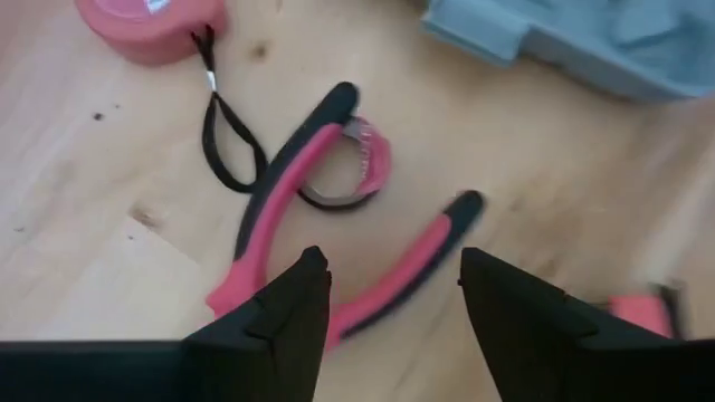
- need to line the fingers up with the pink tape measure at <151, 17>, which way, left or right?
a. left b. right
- a
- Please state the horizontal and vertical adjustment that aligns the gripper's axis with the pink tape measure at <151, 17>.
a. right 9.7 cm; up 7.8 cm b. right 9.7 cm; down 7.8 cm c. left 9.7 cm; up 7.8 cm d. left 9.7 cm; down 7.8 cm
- c
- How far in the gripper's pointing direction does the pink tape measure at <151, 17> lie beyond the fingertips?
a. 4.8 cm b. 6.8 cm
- b
